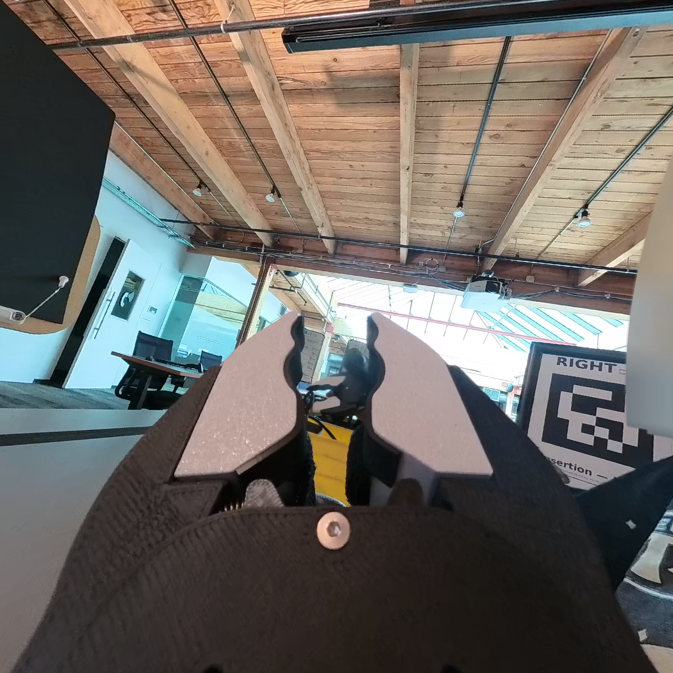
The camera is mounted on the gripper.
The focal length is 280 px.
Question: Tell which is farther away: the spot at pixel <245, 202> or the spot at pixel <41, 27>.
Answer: the spot at pixel <245, 202>

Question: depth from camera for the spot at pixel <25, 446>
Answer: 0.4 m

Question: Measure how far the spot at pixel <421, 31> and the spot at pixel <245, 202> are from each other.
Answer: 3.3 m

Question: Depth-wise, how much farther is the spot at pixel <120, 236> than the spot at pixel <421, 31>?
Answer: 2.9 m

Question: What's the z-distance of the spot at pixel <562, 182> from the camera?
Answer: 2.8 m

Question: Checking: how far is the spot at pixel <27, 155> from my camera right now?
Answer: 0.4 m

